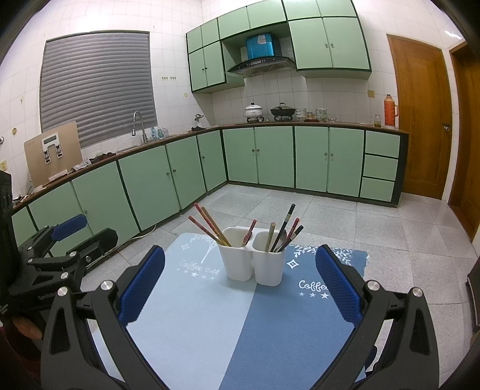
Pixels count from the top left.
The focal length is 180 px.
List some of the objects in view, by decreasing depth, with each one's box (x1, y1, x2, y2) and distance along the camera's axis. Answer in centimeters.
- white cooking pot: [245, 102, 263, 118]; 209.8 cm
- range hood: [228, 56, 296, 77]; 178.3 cm
- blue tablecloth: [127, 233, 367, 390]; 31.4 cm

